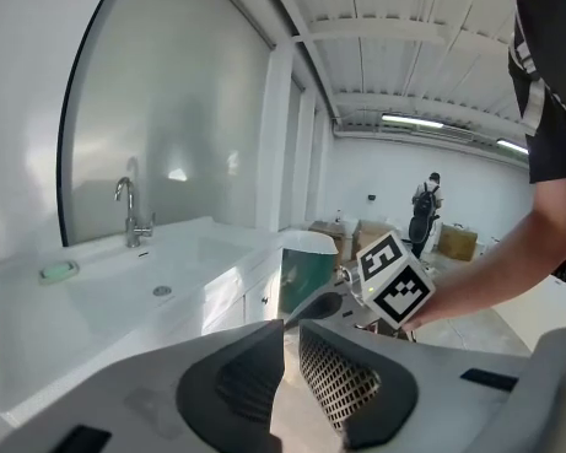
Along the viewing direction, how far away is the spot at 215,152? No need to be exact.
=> 115 cm
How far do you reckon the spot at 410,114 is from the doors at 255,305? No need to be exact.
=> 382 cm
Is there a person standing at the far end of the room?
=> Yes, someone is standing at the far end of the room.
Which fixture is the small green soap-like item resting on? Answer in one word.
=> Sink
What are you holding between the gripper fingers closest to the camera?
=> Nothing
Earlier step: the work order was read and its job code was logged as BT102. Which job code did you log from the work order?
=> BT102
